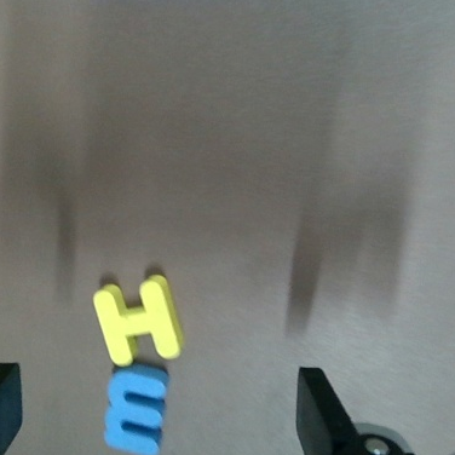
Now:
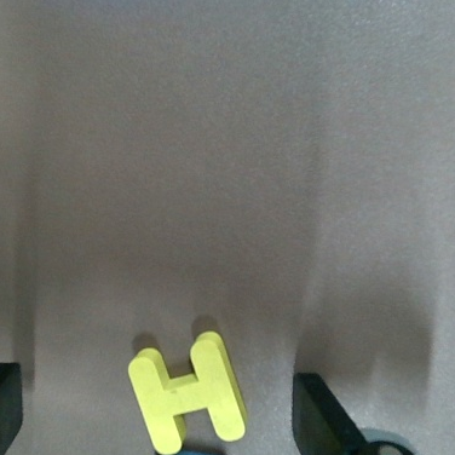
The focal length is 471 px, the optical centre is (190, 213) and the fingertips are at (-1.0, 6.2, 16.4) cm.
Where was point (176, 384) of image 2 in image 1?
[129, 313]
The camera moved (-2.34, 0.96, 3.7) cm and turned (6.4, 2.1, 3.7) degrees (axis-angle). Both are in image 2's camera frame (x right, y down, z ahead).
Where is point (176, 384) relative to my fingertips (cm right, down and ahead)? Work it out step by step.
Match in image 1: (129, 313)
Lens distortion: small
Without the rotation = (129, 313) rotated by (-6.4, -2.1, -3.7) degrees = (118, 375)
Parallax in x = 118 − 176 = -58 px
Pixels from centre = 118 − 190 = -72 px
Depth = (focal length × move right − pixels from centre × move ahead) / parallax = (471 × (-2.34) − (-72) × 3.7) / (-58) = (-1102.14 − (-266.4)) / (-58) = -835.74 / (-58) = 14.4 cm
Right of the camera = (x − centre x) × depth / focal length = (176 − 190) × 14.4 / 471 = -0.4 cm
Down from the camera = (y − centre y) × depth / focal length = (384 − 213) × 14.4 / 471 = 5.2 cm
From the fingertips = (right, down, depth) − fingertips = (-0.4, 5.2, 14.4) − (-1.0, 6.2, 16.4) = (0.6, -1.0, -2.0) cm
Between the fingers? maybe
